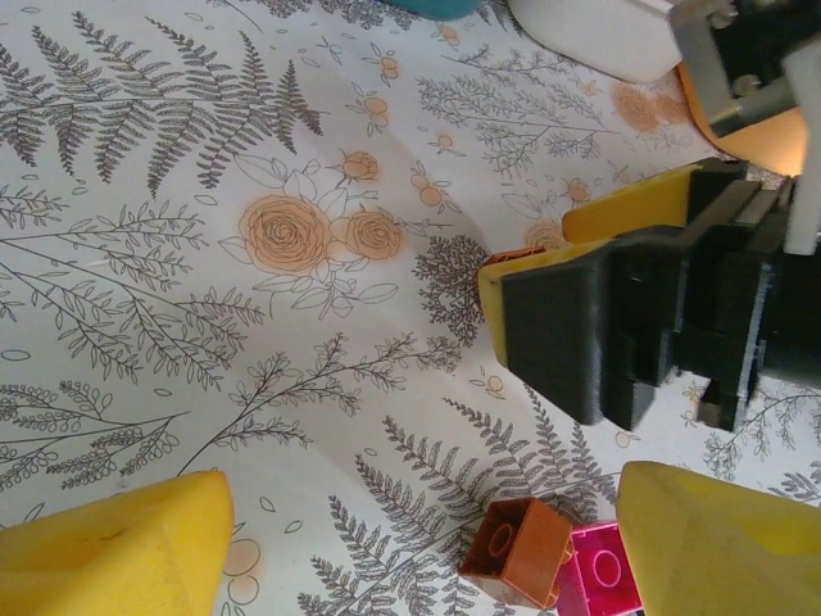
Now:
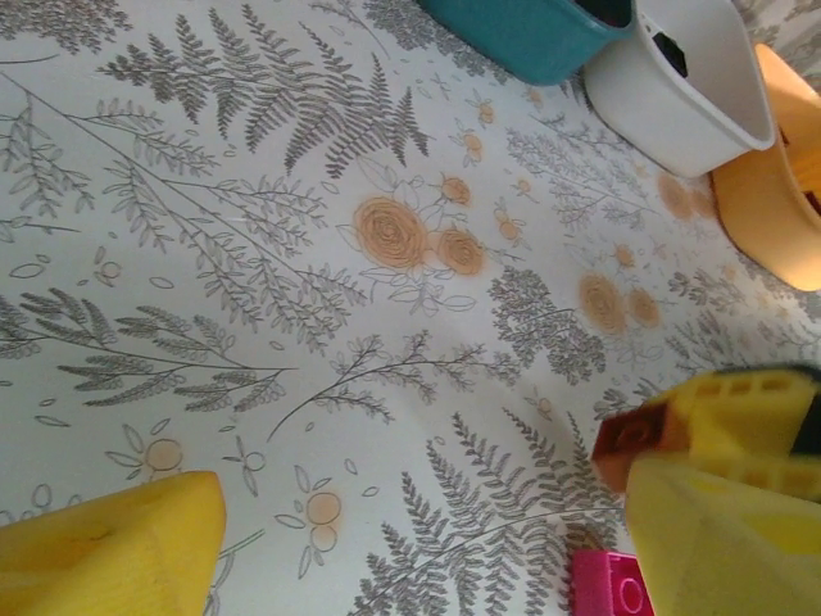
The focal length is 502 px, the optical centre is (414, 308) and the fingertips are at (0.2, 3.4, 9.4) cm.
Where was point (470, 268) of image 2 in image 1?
[387, 251]
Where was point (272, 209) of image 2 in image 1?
[139, 241]
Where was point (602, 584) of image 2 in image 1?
[574, 565]
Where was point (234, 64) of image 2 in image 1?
[71, 86]
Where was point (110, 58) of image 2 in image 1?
out of view
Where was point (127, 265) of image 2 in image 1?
out of view
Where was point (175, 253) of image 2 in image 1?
[27, 318]
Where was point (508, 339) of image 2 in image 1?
[442, 319]
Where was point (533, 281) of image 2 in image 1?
[466, 247]
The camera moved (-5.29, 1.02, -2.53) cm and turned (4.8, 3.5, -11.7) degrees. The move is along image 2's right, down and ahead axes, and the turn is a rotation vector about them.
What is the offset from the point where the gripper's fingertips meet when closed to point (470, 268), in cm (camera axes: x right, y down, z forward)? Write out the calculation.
Match in image 1: (387, 251)
Lens distortion: small
With the camera's turn undone = (387, 251) rotated by (-4.8, -3.5, 11.7) degrees = (364, 285)
Disparity in x = 364 − 470 = -106 px
Pixels from centre = 364 − 414 = -50 px
Depth = (focal length × move right − pixels from centre × move ahead) ÷ disparity = (502 × (-5.29) − (-50) × (-2.53)) ÷ (-106) = (-2655.58 − 126.5) ÷ (-106) = -2782.08 ÷ (-106) = 26.2 cm
Right of the camera = (x − centre x) × depth ÷ focal length = (470 − 414) × 26.2 ÷ 502 = 2.9 cm
Down from the camera = (y − centre y) × depth ÷ focal length = (268 − 308) × 26.2 ÷ 502 = -2.1 cm
Offset = (right, down, depth) − fingertips = (2.9, -2.1, 26.2) − (0.2, 3.4, 9.4) = (2.7, -5.5, 16.8) cm
If I closed now, would that point be between the fingertips? no
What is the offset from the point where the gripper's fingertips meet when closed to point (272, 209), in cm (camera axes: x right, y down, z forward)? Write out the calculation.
Match in image 1: (139, 241)
Lens distortion: small
With the camera's turn undone = (139, 241) rotated by (-4.8, -3.5, 11.7) degrees = (117, 223)
Disparity in x = 117 − 272 = -155 px
Pixels from centre = 117 − 414 = -297 px
Depth = (focal length × move right − pixels from centre × move ahead) ÷ disparity = (502 × (-5.29) − (-297) × (-2.53)) ÷ (-155) = (-2655.58 − 751.41) ÷ (-155) = -3406.99 ÷ (-155) = 22.0 cm
Right of the camera = (x − centre x) × depth ÷ focal length = (272 − 414) × 22.0 ÷ 502 = -6.2 cm
Down from the camera = (y − centre y) × depth ÷ focal length = (209 − 308) × 22.0 ÷ 502 = -4.3 cm
Offset = (right, down, depth) − fingertips = (-6.2, -4.3, 22.0) − (0.2, 3.4, 9.4) = (-6.4, -7.7, 12.6) cm
If I closed now, would that point be between the fingertips? no
